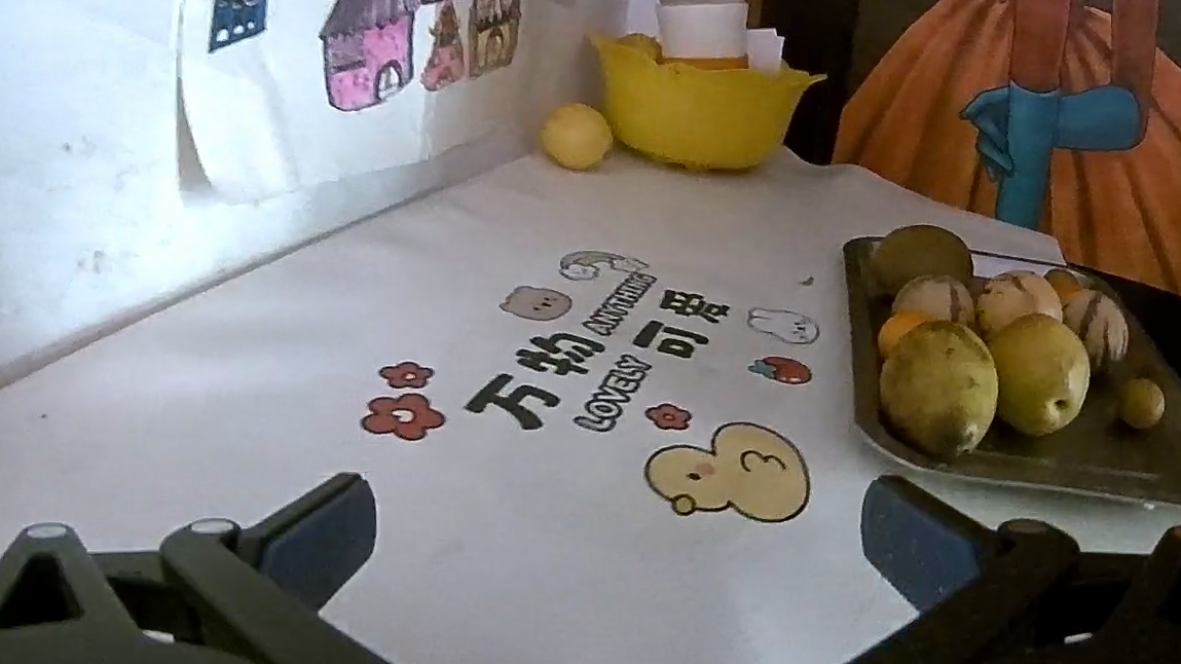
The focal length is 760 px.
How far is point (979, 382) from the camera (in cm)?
27.7
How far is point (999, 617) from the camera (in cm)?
6.7
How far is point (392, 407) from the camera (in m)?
0.281
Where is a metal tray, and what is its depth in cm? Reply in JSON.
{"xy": [1179, 463], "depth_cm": 29.4}
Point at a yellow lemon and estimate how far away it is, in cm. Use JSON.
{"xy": [574, 138], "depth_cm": 60.5}
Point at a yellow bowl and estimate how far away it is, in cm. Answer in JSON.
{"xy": [665, 110], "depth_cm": 63.0}
